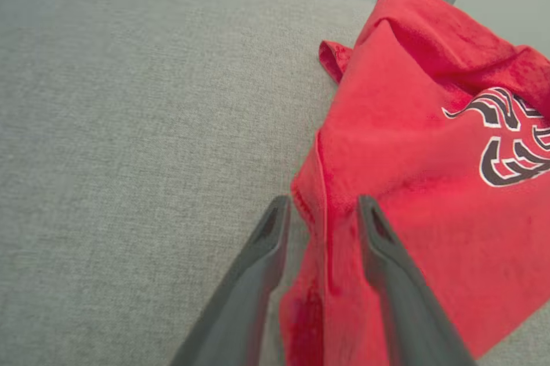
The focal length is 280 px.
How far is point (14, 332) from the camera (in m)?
0.102
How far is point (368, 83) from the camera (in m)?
0.156
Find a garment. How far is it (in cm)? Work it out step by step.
Location: (509, 197)
Endpoints: (337, 90), (528, 316)
Span in the image = sqrt((528 - 337)**2 + (316 - 90)**2) = 296 px
Physical span ~ 16.3 cm
Depth = focal length * physical span / span in the image = 280 * 16.3 / 296 = 15.4 cm
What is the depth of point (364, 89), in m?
0.154
